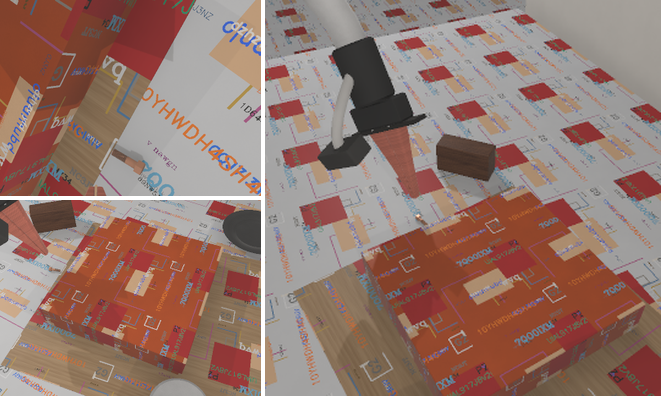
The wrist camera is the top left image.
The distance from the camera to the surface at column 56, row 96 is 13.1 cm.
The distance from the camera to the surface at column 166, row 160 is 14.9 cm.
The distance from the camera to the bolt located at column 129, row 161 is 15.1 cm.
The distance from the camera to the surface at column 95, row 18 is 11.6 cm.
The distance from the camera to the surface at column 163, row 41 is 13.9 cm.
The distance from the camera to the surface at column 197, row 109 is 13.8 cm.
